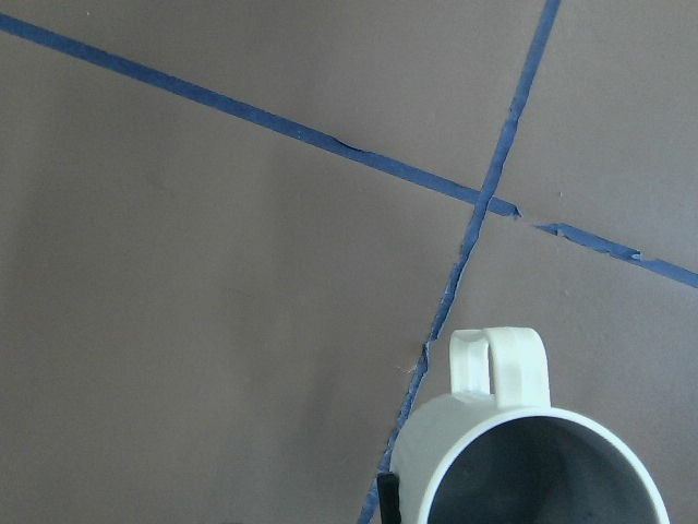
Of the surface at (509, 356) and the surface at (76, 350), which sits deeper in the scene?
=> The surface at (76, 350)
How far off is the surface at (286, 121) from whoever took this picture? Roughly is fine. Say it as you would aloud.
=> Thirty-three centimetres
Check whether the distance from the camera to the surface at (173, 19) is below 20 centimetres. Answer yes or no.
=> No
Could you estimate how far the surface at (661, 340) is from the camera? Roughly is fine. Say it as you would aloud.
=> Thirty-eight centimetres
